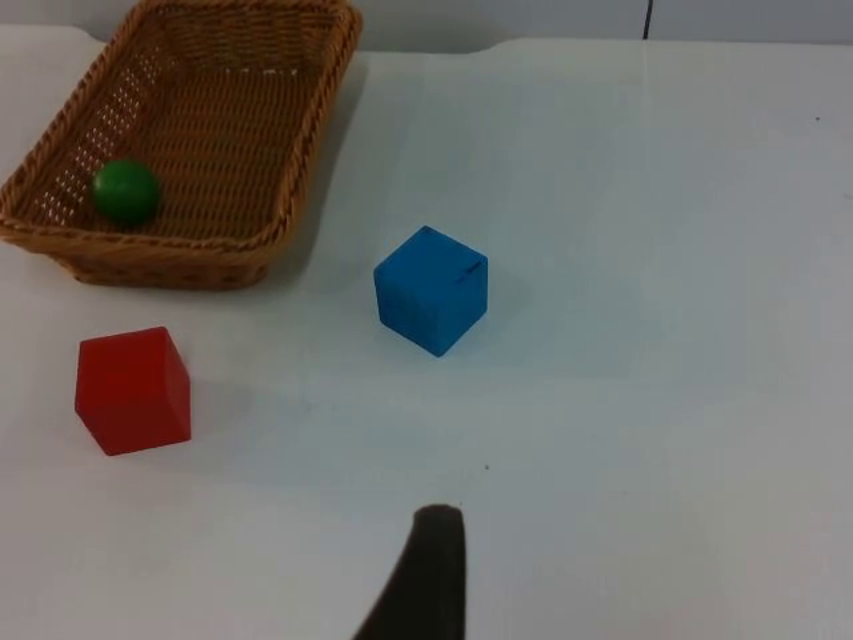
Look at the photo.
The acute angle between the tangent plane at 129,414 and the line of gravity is 5°.
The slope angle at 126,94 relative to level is 77°.
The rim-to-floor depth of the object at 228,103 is 5.4 cm.
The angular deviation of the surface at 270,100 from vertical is 89°.
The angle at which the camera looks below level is 48°.
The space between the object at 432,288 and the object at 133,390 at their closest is 11.7 cm.
